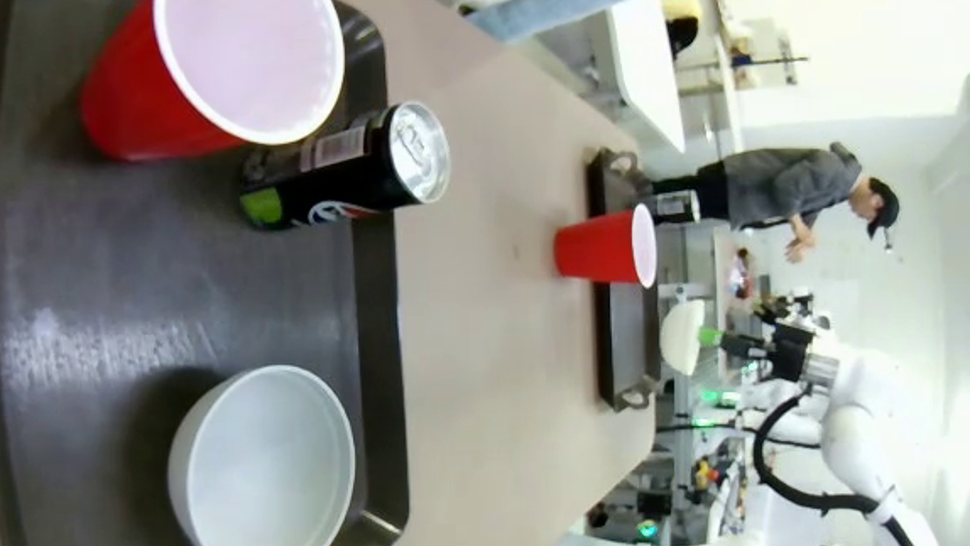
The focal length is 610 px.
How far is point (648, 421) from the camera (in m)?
1.129
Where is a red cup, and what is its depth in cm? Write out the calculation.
Pixel: (610, 249)
Edges: (605, 215), (605, 281)
Size in the image = 281 − 215 = 66 px
Physical size ≈ 7.8 cm
Distance from the camera = focal length × physical size ÷ size in the image = 610 × 7.8 ÷ 66 = 72.1 cm
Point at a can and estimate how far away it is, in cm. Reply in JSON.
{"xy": [389, 161], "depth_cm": 29.2}
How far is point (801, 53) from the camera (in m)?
3.429
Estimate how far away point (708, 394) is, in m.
2.678
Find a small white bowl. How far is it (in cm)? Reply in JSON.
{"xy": [262, 453], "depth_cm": 34.5}
